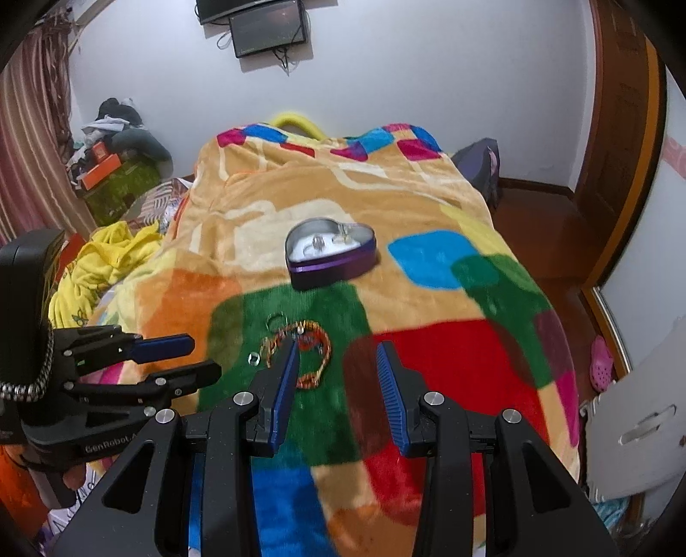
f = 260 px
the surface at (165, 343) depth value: 17.0 centimetres
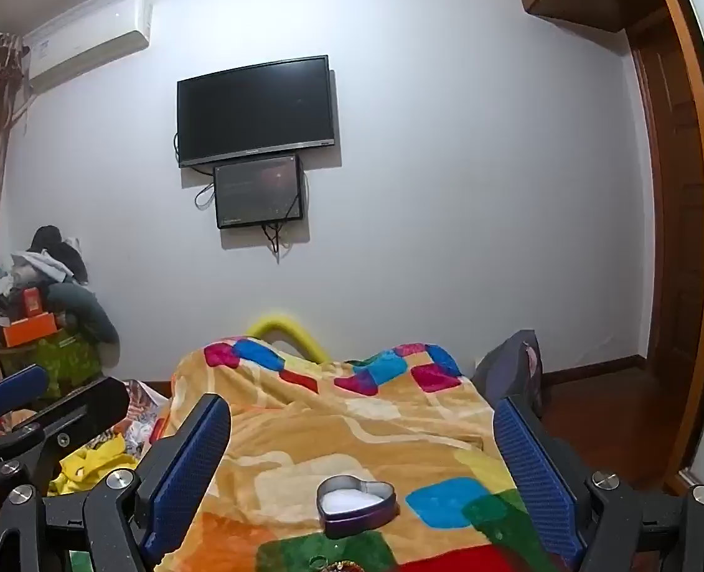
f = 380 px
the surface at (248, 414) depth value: 78.0 centimetres
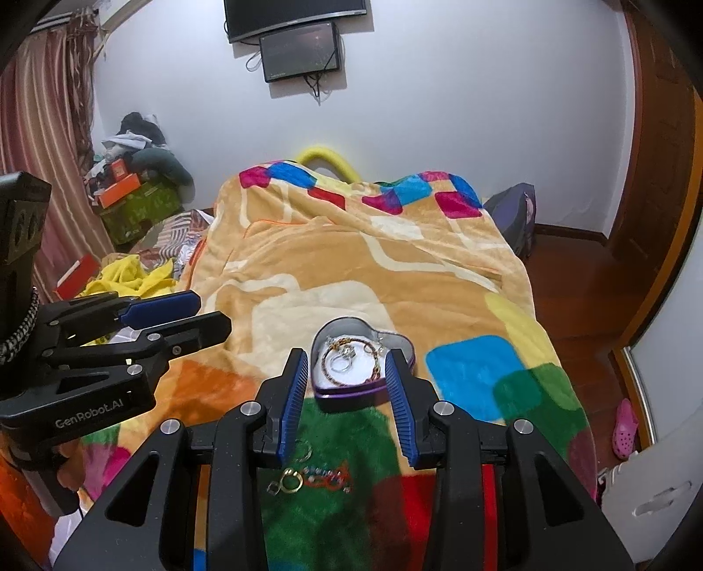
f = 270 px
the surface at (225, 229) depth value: 63.7 centimetres
